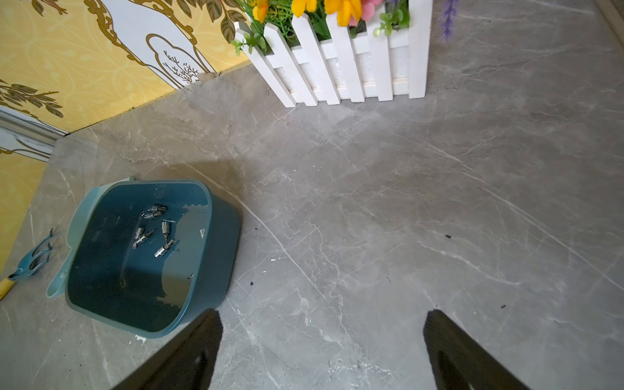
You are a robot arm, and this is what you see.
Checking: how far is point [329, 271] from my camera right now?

Approximately 25.0 centimetres.

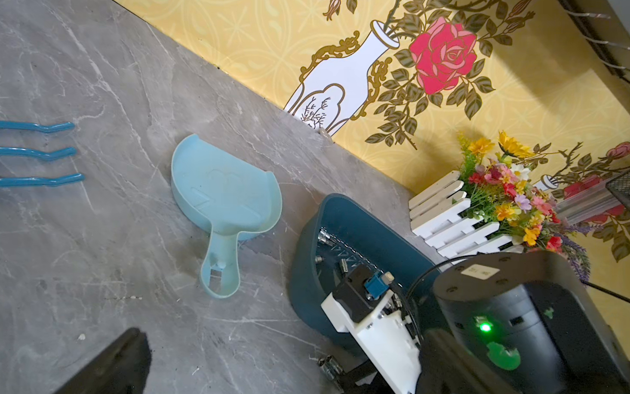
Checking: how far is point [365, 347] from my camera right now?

Approximately 24.1 centimetres.

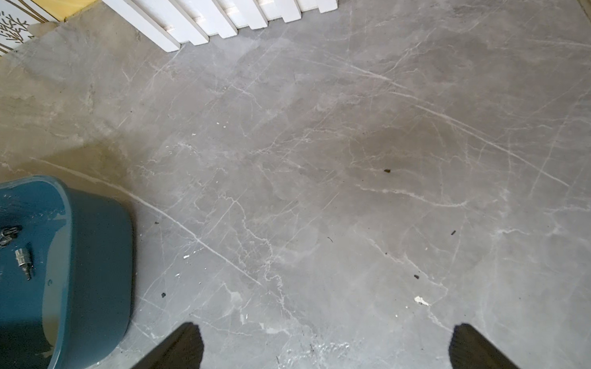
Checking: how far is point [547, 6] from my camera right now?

Approximately 19.8 centimetres.

